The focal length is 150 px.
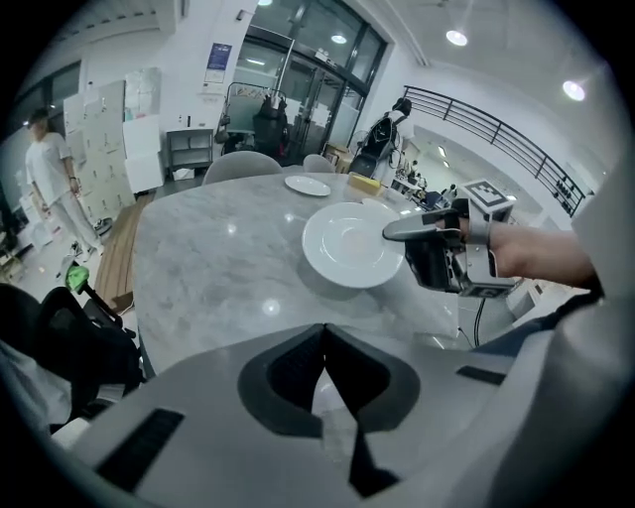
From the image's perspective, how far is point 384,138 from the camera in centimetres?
124.4

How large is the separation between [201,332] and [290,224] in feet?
0.77

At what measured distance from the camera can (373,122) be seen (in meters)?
3.22

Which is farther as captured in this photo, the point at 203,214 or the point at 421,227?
the point at 203,214

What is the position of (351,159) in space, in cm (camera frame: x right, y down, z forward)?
(82.8, -242.6, 349.6)

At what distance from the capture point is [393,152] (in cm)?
129.0

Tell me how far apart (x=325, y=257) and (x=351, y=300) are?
2.92 inches

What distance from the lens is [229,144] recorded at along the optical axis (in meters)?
2.19

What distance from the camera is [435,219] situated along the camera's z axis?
6.63 inches

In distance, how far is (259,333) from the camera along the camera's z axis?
0.14 m

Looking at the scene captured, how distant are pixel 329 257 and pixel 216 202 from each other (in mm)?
277

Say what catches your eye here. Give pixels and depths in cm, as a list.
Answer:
- held plate [352, 243]: 21.7 cm

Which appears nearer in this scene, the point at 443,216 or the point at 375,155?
the point at 443,216

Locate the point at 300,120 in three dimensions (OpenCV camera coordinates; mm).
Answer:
(-452, -2995, 2735)

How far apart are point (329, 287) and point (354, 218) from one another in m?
0.12

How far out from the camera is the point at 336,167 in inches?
137.13

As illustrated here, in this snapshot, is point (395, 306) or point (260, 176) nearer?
point (395, 306)

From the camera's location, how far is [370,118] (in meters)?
3.21
